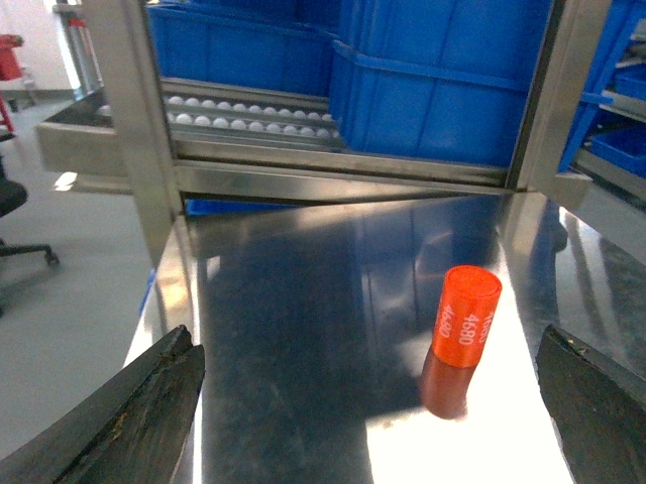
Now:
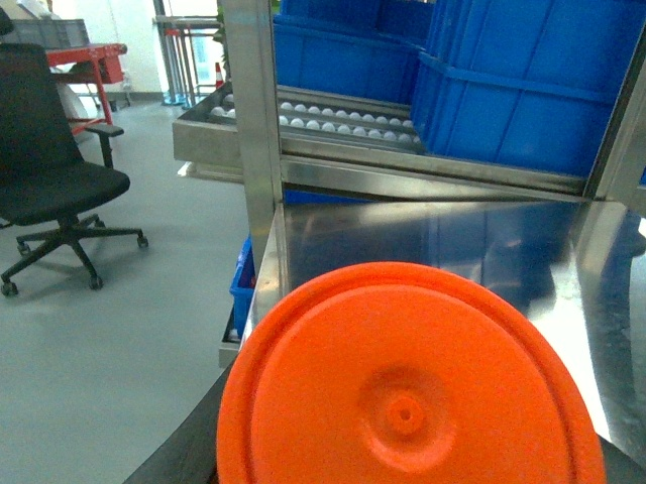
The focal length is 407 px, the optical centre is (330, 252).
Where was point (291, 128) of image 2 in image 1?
[194, 127]
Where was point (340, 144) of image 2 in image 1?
[245, 144]
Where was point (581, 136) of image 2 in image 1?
[500, 126]
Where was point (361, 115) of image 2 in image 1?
[277, 110]
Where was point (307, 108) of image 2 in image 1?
[216, 104]
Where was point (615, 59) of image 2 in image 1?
[526, 46]
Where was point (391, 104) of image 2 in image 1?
[309, 97]
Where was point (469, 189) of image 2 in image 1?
[391, 187]
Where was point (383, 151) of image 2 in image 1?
[294, 150]
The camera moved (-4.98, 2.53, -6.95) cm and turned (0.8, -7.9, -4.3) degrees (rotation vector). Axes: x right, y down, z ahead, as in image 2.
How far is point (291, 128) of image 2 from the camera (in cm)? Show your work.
Same point in image 1: (194, 127)
Lens distortion: small
With the camera's turn undone = (194, 127) rotated by (-0.8, 7.9, 4.3) degrees = (263, 130)
Parallax in x = 263 - 291 = -28 px
Pixels from centre = 263 - 330 = -67 px
Depth = (focal length * move right - pixels from centre * move ahead) / parallax = (407 * (-4.98) - (-67) * (-6.95)) / (-28) = (-2026.86 - 465.65) / (-28) = -2492.51 / (-28) = 89.0 cm
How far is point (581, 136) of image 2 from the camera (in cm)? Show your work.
Same point in image 1: (500, 126)
Lens distortion: small
With the camera's turn undone = (500, 126) rotated by (-0.8, 7.9, 4.3) degrees = (579, 139)
Parallax in y = 139 - 136 = 3 px, too small to triangulate
Depth by eye ≈ 75.6 cm
